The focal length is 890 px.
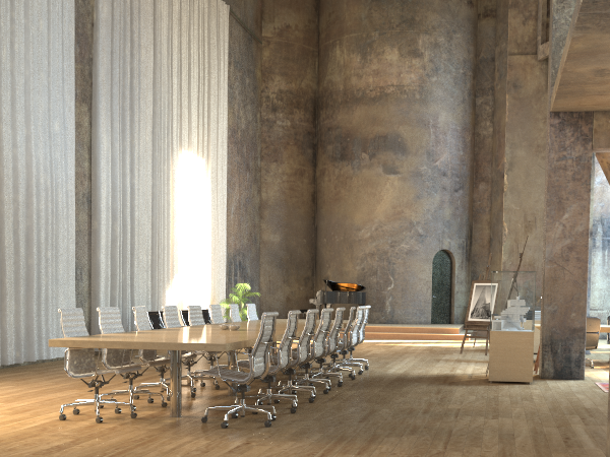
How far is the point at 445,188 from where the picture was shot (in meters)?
27.3

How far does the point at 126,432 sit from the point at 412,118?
68.4 feet

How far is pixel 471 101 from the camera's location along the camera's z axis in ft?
92.8

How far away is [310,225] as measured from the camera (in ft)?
95.3

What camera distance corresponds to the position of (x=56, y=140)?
15.1 metres

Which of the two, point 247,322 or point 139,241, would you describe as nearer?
point 247,322

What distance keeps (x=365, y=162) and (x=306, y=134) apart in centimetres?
268

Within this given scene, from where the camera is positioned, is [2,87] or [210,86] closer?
[2,87]

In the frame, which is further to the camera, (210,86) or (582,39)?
(210,86)

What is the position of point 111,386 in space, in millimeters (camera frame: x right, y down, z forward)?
(-2421, 1969, 11092)

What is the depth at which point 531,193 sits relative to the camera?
19822mm

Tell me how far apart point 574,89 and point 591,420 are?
194 inches

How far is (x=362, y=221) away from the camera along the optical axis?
2722 cm

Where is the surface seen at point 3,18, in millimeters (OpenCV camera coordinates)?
(-4359, -2993, 13703)

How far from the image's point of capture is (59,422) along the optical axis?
7924mm

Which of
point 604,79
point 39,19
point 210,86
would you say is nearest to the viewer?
point 604,79

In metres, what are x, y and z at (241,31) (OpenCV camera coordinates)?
(-1.77, -5.45, 26.27)

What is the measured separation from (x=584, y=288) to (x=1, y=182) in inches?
338

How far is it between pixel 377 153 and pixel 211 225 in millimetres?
6618

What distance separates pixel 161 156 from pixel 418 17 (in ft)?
36.5

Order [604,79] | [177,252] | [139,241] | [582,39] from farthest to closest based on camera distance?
[177,252]
[139,241]
[604,79]
[582,39]

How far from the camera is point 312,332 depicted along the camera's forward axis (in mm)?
10018

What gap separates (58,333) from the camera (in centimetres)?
1491
